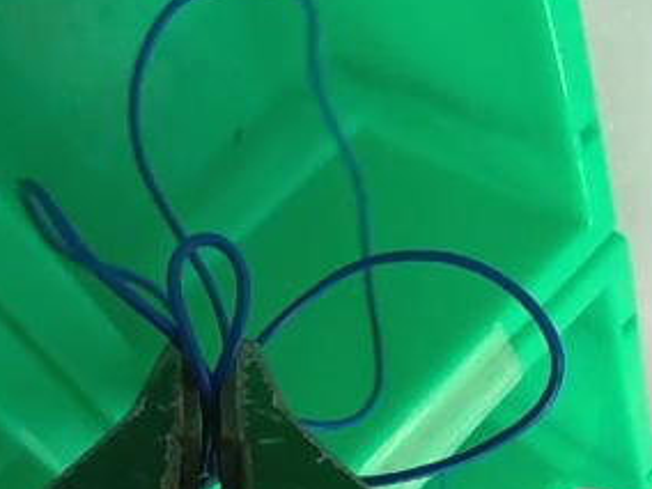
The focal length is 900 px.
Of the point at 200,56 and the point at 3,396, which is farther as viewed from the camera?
the point at 200,56

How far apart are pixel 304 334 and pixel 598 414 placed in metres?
0.122

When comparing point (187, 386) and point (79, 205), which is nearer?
point (187, 386)

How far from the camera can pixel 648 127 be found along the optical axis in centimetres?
32.6

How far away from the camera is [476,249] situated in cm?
22.1

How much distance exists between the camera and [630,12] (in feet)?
0.976

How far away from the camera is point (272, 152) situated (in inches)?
9.68

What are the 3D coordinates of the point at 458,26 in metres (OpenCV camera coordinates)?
(0.028, -0.047, 0.197)

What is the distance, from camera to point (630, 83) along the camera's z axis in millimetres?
318

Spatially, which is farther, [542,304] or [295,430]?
[542,304]

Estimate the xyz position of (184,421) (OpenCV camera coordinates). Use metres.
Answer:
(-0.017, 0.021, 0.107)

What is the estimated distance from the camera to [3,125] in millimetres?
192

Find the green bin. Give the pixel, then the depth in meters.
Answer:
[487, 37], 0.194 meters

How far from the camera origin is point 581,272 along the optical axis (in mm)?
224

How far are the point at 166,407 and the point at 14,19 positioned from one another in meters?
0.110

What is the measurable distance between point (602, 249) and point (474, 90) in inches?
2.04

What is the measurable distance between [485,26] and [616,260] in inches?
2.88

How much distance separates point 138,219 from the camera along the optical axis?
226 mm
